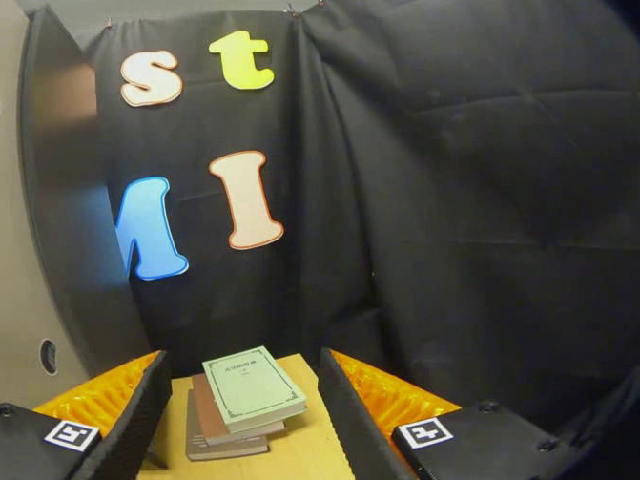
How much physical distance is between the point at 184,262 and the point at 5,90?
62.5 centimetres

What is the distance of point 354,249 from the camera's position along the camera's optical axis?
2.744 ft

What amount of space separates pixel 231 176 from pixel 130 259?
0.36 meters

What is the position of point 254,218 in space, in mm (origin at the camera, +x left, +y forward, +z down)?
(176, 811, -67)

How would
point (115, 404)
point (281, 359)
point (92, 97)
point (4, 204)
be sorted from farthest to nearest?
point (281, 359), point (92, 97), point (4, 204), point (115, 404)

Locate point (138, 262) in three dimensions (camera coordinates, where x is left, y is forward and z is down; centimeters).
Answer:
(43.8, 65.1, 6.8)

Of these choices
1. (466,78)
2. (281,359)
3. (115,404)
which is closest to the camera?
(115,404)

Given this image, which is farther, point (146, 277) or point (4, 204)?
point (146, 277)

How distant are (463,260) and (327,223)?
387 millimetres

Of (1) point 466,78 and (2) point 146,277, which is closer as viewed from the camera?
(1) point 466,78

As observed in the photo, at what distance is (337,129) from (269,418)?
0.82 m

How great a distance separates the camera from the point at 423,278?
0.69m

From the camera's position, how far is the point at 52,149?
0.25 m

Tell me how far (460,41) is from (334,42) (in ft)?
1.37

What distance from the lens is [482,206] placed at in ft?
1.89

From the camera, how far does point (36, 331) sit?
0.19m

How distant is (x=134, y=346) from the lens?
456 millimetres

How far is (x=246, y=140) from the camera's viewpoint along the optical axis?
31.49 inches

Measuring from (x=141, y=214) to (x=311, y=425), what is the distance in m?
0.68

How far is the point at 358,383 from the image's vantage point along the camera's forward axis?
116 millimetres

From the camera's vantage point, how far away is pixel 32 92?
18.5 centimetres

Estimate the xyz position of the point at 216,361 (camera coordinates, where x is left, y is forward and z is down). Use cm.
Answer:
(22.0, 62.3, 31.9)

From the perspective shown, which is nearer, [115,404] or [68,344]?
[115,404]
